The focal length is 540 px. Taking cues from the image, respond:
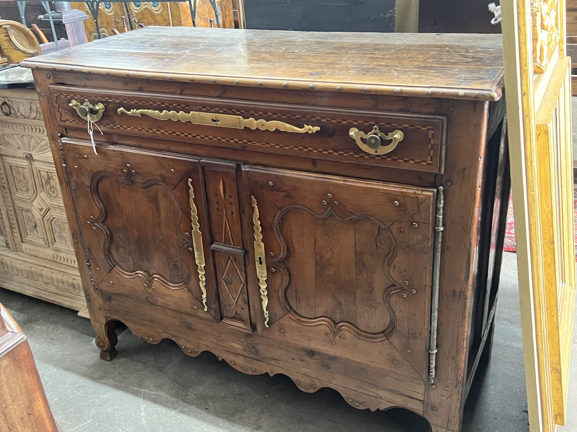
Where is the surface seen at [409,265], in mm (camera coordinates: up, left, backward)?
(-114, -280, -1252)

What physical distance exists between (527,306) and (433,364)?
0.33m

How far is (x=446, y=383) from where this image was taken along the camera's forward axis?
1351 millimetres

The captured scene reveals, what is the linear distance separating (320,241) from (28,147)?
1.21 meters

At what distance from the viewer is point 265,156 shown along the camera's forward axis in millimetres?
1323

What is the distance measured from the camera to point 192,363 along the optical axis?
6.31 ft

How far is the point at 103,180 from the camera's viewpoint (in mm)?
1599

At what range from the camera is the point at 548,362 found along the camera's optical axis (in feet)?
4.18

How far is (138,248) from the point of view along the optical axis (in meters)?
1.66

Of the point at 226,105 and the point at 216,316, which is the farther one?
the point at 216,316

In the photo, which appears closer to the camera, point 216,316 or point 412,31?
point 216,316

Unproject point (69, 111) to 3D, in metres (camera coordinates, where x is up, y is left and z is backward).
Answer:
(0.30, 0.62, -1.53)

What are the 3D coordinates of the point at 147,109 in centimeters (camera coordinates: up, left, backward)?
(28, 37, -140)

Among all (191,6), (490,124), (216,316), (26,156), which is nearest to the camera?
(490,124)

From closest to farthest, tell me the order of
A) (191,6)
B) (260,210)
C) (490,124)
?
(490,124) < (260,210) < (191,6)

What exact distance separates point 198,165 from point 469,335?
821 millimetres

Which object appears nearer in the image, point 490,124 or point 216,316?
point 490,124

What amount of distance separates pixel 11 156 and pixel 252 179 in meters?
1.14

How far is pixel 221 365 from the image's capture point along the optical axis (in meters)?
1.90

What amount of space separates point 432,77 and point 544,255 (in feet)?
1.66

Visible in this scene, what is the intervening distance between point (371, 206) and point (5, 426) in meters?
0.82

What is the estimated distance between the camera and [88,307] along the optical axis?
6.20 ft

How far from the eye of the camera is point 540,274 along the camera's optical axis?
115 centimetres
